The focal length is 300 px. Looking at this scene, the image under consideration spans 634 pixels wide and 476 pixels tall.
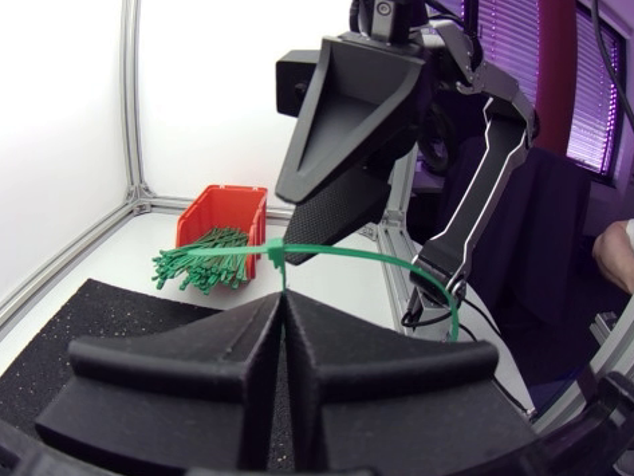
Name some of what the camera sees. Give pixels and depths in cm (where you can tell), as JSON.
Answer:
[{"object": "red box", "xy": [225, 212], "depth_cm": 69.6}, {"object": "strap", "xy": [329, 251]}]

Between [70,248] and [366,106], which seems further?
[70,248]

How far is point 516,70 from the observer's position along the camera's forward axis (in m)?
2.00

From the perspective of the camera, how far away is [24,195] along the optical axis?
1.251 ft

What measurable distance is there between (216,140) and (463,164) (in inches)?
29.21

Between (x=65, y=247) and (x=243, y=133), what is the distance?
527mm

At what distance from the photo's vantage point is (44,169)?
0.43 meters

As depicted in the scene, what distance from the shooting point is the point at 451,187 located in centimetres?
92.4

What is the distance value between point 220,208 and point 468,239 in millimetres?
541

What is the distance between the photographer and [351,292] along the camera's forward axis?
57.8cm

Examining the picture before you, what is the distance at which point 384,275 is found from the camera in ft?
2.07

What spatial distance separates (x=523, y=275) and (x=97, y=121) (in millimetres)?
1372

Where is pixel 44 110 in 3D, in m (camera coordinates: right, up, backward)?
(-0.545, 0.251, -0.387)

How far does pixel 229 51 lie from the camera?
0.62m

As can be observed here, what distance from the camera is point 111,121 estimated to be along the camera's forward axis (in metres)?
0.63

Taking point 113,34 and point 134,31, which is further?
point 134,31

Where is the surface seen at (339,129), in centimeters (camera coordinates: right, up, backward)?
(1.1, 4.9, -13.3)

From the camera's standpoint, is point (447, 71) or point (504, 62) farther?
point (504, 62)
